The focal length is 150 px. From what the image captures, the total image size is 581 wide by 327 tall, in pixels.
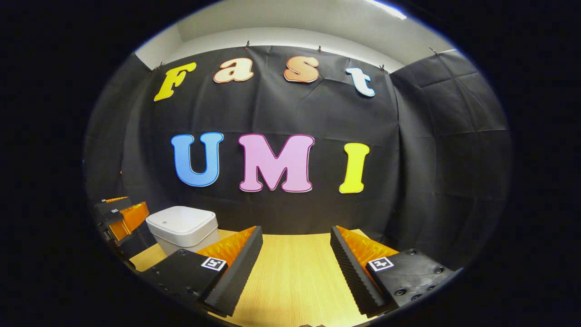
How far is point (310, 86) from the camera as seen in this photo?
620mm

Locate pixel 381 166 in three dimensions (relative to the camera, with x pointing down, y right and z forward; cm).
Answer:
(-1.4, 50.9, 72.4)

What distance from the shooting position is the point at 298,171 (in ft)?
2.172

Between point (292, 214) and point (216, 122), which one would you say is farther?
point (292, 214)

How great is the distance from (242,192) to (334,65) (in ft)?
3.173

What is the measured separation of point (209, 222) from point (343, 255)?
15.51 inches

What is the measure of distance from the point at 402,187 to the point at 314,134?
2.220 feet

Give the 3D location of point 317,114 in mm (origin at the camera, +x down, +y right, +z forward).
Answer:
(-293, 114, 640)

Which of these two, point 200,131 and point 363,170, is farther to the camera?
point 363,170

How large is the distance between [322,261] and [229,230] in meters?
0.553

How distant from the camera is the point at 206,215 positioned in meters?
0.381

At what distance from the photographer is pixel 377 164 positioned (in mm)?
719

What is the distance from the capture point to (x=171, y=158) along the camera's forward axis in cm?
56.7

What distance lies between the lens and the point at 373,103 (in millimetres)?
672

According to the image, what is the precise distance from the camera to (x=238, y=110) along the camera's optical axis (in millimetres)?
598

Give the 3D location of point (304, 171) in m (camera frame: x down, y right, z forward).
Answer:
(0.017, 0.052, 0.666)

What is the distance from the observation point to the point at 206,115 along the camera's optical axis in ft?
1.899

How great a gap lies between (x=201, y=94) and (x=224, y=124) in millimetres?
266

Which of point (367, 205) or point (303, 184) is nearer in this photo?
point (303, 184)

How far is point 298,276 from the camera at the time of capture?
0.385 metres

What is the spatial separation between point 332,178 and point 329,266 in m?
0.470
